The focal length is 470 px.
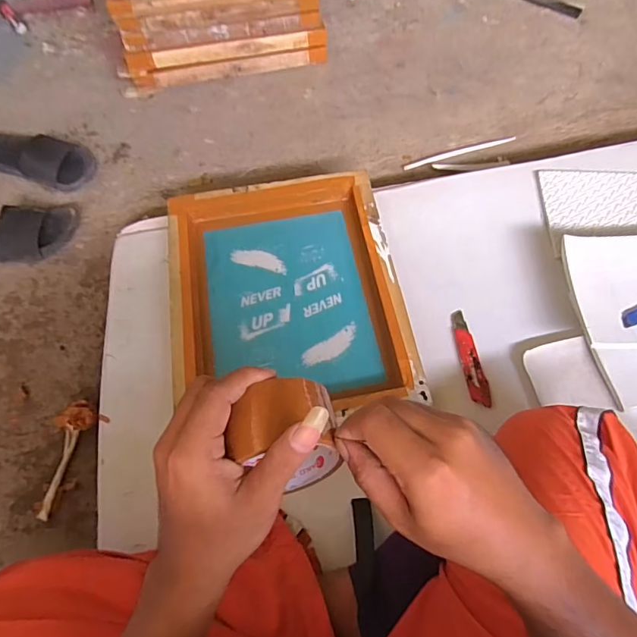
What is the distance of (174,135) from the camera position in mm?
1079

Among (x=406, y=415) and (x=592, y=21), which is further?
(x=592, y=21)

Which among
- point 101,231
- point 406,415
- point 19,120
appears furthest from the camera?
point 19,120

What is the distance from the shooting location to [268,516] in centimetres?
29.5

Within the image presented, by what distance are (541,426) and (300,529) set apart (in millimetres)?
343

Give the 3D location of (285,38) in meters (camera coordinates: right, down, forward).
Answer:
(-0.074, -0.642, 1.084)

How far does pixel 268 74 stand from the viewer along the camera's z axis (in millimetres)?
1137

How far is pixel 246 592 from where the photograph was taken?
0.553 metres

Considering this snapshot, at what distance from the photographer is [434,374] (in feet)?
2.391

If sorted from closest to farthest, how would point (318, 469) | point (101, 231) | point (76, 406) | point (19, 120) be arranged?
1. point (318, 469)
2. point (76, 406)
3. point (101, 231)
4. point (19, 120)

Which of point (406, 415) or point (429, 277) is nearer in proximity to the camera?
point (406, 415)

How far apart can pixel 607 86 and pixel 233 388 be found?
3.970 feet

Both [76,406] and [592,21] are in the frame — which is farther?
[592,21]

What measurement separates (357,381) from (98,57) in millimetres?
1041

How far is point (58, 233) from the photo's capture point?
952 millimetres

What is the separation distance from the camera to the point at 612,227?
80.9cm

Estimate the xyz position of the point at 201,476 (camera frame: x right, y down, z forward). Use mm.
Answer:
(-70, 95, 287)

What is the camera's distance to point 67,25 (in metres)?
1.220

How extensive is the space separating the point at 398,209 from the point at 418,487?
668 mm

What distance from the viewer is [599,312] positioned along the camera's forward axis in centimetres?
68.8

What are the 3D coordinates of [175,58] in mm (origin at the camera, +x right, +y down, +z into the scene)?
(-318, -581, 1074)

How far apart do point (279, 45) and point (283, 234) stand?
532mm

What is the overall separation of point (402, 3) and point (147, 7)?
2.175 ft
